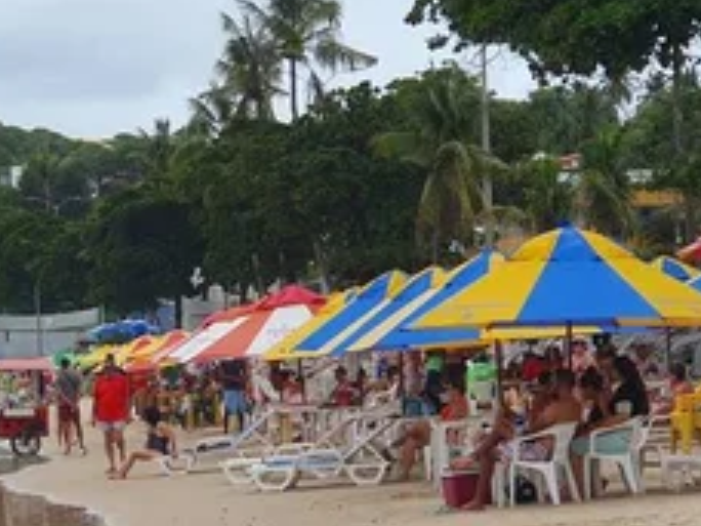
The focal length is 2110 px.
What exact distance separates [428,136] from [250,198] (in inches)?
327

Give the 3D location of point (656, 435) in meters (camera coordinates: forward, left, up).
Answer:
(17.26, -2.48, -1.40)

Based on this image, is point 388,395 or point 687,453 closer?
point 687,453

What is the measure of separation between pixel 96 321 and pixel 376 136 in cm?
2787

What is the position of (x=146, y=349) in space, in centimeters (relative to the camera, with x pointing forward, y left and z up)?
(3908, 381, -160)

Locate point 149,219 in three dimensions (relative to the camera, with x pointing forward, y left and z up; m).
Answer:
(78.25, 7.51, 1.61)

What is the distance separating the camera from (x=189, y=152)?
7045 centimetres

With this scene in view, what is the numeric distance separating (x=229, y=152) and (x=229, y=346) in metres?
34.5

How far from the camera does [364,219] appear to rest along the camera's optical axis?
2109 inches

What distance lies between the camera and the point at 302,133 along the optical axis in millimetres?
54025

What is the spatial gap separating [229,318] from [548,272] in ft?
46.4

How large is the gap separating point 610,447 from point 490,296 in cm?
146

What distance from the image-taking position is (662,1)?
83.6 ft

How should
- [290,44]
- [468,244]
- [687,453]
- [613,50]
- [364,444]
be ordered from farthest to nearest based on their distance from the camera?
[290,44] → [468,244] → [613,50] → [364,444] → [687,453]

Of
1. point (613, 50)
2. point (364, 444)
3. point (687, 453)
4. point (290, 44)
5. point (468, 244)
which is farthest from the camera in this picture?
point (290, 44)

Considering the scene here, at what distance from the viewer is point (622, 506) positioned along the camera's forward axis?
47.3 feet

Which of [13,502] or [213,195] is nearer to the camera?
[13,502]

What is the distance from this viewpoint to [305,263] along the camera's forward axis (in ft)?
192

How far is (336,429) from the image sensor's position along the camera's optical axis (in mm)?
20946

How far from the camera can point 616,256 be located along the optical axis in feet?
53.7

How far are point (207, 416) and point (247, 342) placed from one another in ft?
60.3

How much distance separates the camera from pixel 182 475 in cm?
2418

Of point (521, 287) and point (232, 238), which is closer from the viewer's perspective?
point (521, 287)
